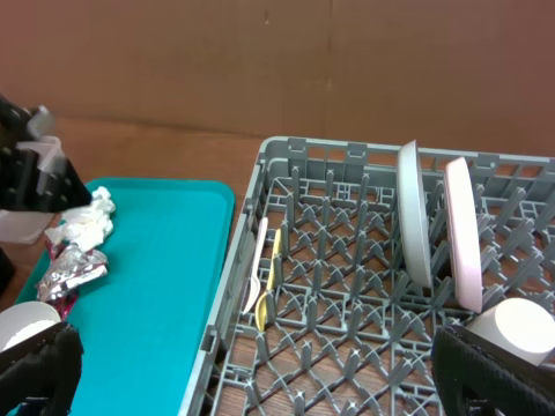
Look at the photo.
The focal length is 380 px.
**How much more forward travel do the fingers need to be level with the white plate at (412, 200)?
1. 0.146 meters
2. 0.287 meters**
2

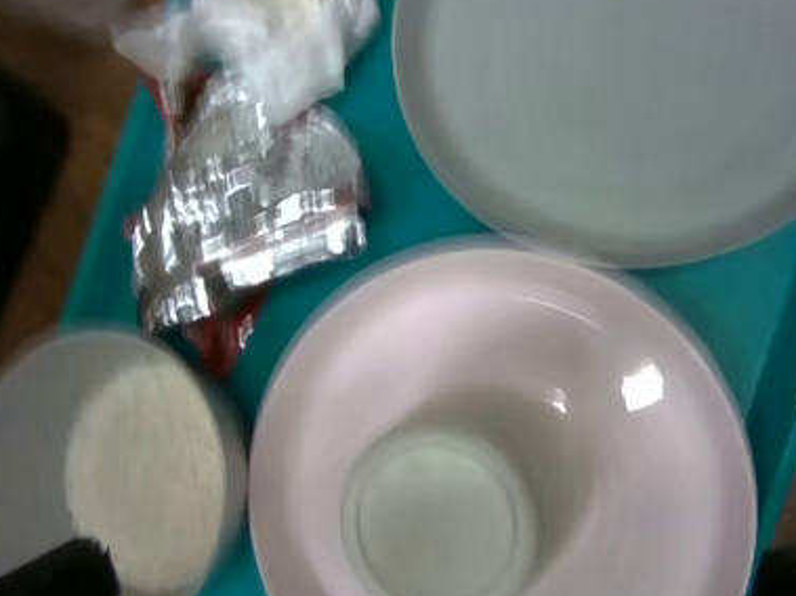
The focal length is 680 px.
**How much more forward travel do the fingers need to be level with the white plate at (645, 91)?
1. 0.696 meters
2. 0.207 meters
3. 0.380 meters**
2

